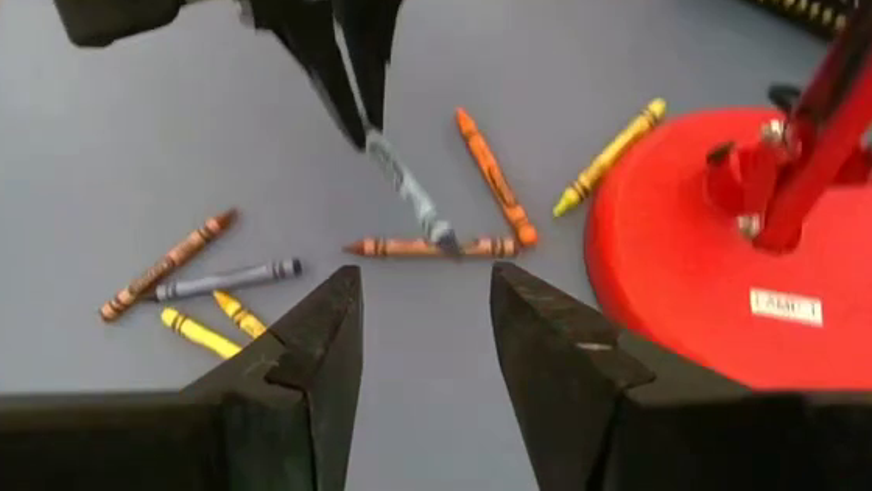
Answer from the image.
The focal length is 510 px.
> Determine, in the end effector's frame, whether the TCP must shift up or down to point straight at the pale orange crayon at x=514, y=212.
Move the gripper down.
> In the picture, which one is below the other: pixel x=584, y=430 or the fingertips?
In the picture, pixel x=584, y=430 is below the fingertips.
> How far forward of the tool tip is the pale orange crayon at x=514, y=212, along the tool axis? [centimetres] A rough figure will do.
The pale orange crayon at x=514, y=212 is 15 cm ahead.
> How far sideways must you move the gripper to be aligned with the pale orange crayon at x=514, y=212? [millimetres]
Around 60 mm to the right.
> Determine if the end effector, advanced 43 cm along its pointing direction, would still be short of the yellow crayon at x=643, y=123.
No.
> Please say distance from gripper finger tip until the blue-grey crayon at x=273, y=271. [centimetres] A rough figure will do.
Around 18 cm to the blue-grey crayon at x=273, y=271.
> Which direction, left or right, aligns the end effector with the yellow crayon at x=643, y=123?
Confirmed: right.
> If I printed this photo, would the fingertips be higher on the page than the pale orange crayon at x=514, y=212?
No.
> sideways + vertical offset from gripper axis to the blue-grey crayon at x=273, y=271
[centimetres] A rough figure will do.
Go 7 cm to the left and 7 cm down.
